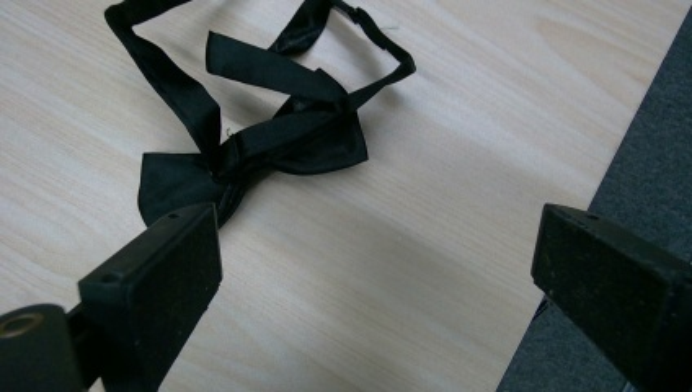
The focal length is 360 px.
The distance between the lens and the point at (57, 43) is 16.8 cm.
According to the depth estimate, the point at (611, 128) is 15.9 cm from the camera.
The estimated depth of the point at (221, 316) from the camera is 15.7 cm.
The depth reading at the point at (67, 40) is 16.8 cm.
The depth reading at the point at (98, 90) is 16.5 cm.
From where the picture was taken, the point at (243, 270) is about 15.8 cm away.
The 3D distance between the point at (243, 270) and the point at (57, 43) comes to 14.0 cm.
